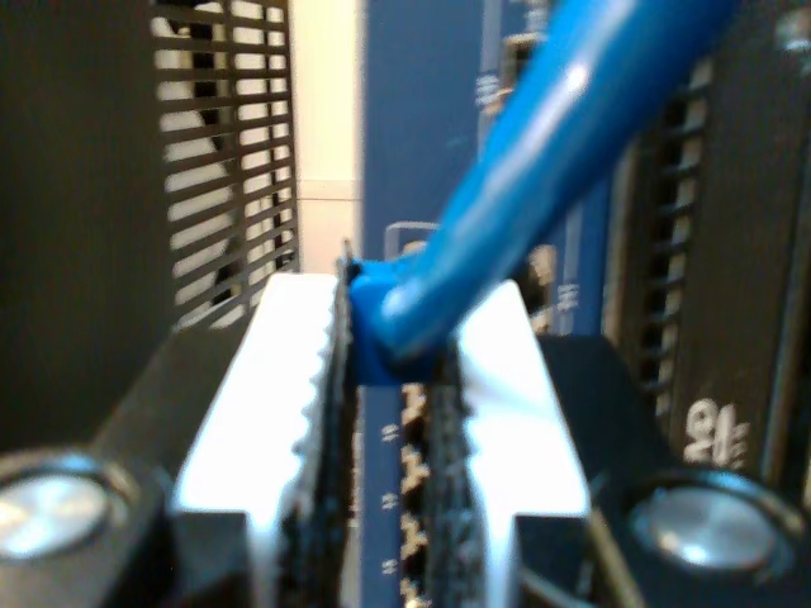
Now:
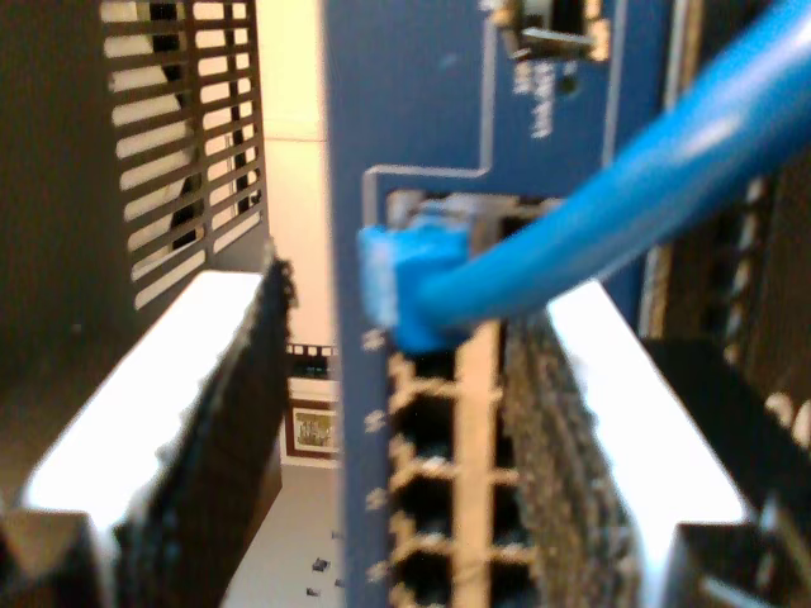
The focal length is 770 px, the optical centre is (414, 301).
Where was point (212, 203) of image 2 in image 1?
[250, 260]
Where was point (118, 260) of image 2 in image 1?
[168, 312]
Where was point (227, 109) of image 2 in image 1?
[266, 174]
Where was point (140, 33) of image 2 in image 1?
[189, 109]
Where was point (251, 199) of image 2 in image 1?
[286, 256]
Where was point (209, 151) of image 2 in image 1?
[249, 213]
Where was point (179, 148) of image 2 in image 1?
[222, 211]
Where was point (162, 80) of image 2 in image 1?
[209, 150]
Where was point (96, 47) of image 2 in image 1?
[153, 125]
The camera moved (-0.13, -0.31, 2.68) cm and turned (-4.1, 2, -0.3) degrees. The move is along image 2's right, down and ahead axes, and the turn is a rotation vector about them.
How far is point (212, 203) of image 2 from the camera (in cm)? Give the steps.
In image 1: (250, 260)
Lens distortion: small
With the camera's turn undone = (250, 260) rotated by (4.1, -2, 0.3) degrees = (221, 203)
Shift in x = 221 - 212 = 9 px, too small to triangulate
Depth by eye ≈ 43.4 cm
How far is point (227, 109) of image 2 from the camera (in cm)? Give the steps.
In image 1: (266, 174)
Lens distortion: small
With the camera's turn undone = (266, 174) rotated by (4.1, -2, 0.3) degrees = (236, 115)
Shift in x = 236 - 227 = 9 px, too small to triangulate
Depth by eye ≈ 45.7 cm
